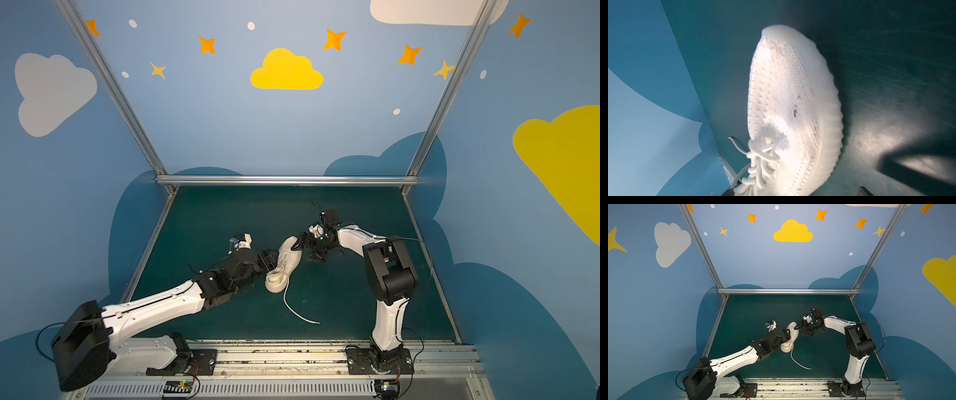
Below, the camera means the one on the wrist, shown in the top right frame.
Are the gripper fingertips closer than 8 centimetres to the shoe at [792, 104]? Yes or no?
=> Yes.
